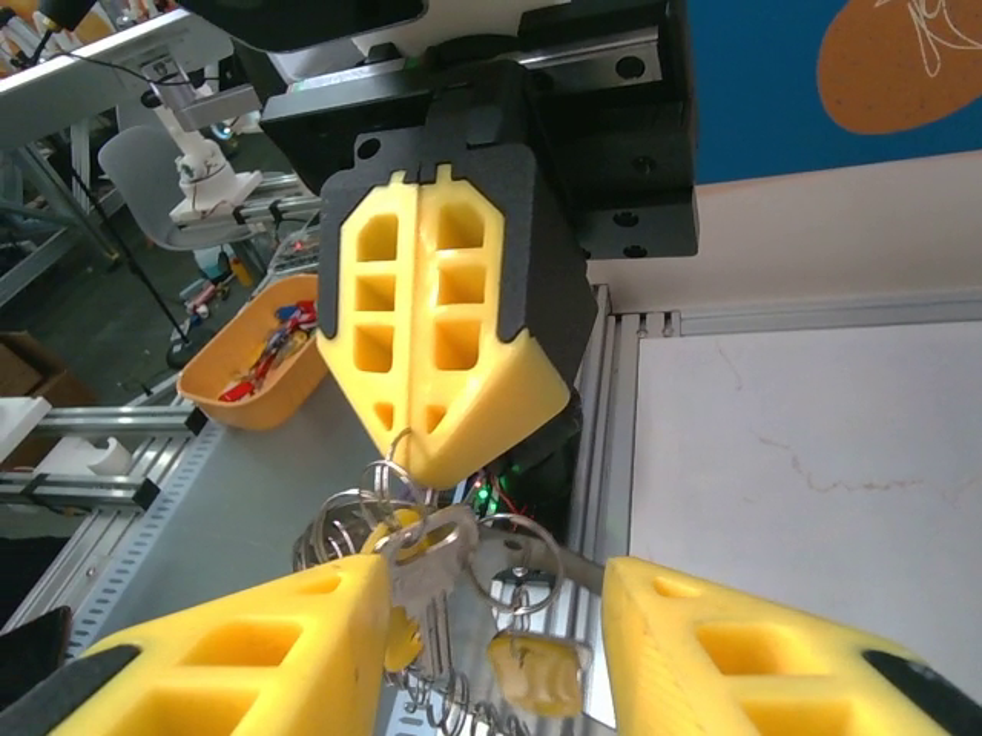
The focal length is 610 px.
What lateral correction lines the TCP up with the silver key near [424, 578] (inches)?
left by 0.6 inches
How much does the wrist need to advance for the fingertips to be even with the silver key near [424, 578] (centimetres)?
roughly 1.9 centimetres
